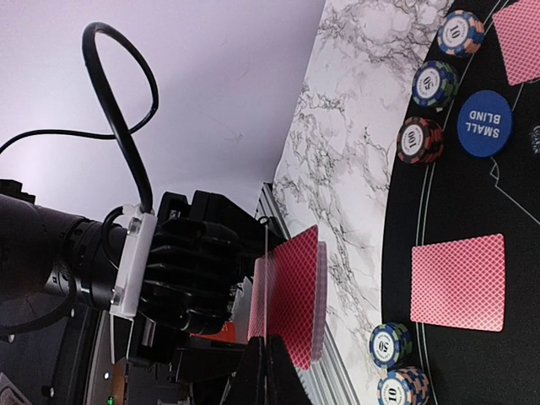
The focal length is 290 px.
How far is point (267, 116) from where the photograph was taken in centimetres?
60.7

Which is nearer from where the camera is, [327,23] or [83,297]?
[83,297]

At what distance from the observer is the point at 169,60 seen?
0.500 meters

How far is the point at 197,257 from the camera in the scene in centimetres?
8.0

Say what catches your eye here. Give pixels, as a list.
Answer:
- single card (266, 287)

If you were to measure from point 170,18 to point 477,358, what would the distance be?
63.3 centimetres

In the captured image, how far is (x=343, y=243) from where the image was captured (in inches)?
13.14

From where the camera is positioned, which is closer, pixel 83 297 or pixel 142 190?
pixel 142 190

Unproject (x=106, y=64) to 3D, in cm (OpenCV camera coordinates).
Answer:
(-30.9, -26.8, 47.4)

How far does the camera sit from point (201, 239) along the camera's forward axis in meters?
0.084

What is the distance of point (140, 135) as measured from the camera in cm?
57.5

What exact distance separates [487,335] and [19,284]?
271mm

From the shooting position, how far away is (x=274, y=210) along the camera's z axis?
0.592 metres

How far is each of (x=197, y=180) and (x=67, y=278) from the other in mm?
533

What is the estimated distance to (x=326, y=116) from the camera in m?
0.412

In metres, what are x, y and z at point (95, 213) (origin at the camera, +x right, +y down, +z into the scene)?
(-0.426, 0.032, 0.657)

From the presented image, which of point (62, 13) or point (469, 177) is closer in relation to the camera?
point (469, 177)

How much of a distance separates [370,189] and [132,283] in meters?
0.264
